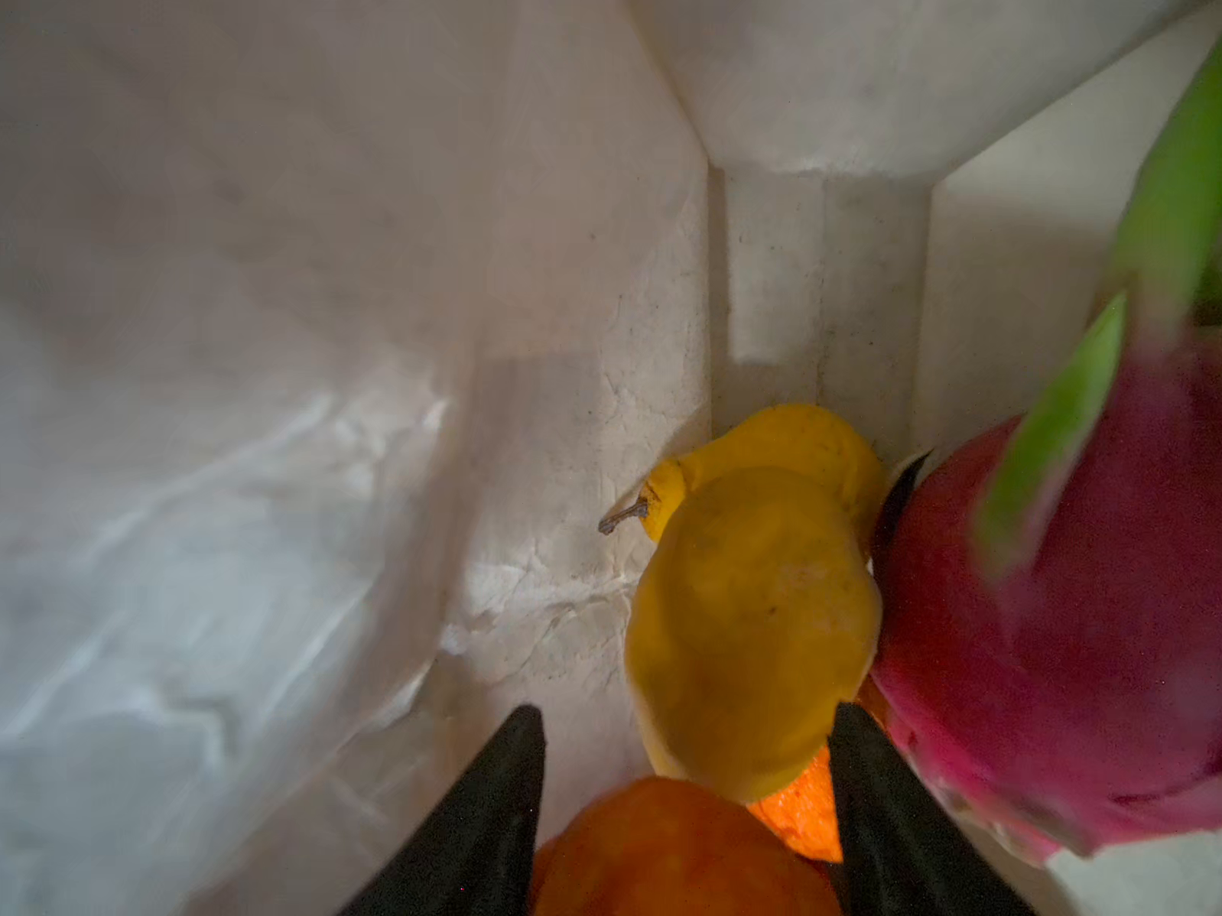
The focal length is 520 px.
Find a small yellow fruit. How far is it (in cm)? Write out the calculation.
Position in the image: (757, 608)
Edges: (637, 588), (865, 673)
Span in the image = √((865 - 637)² + (673 - 588)²) = 243 px
Physical span ≈ 5.7 cm
Distance = focal length · physical span / span in the image = 520 · 5.7 / 243 = 12.2 cm
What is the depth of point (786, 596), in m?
0.118
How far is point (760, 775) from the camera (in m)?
0.110
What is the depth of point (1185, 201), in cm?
8.6
